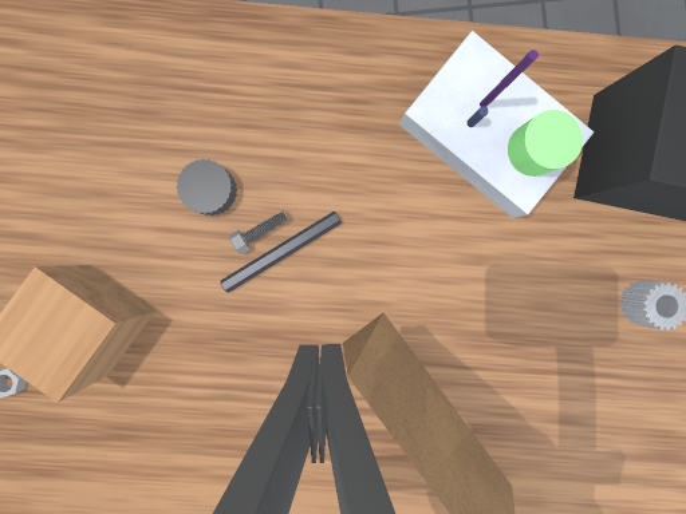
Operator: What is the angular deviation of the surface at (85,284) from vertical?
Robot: 0 deg
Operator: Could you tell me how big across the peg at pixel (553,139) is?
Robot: 3 cm
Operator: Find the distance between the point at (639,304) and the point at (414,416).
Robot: 16 cm
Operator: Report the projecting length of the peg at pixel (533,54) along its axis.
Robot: 6 cm
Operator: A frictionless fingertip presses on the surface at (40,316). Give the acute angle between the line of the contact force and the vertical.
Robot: 0 deg
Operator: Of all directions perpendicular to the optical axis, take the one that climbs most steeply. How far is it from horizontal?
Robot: 2 deg
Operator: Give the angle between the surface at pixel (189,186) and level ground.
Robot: 0 deg
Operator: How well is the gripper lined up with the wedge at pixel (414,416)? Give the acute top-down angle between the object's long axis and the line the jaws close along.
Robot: 55 deg
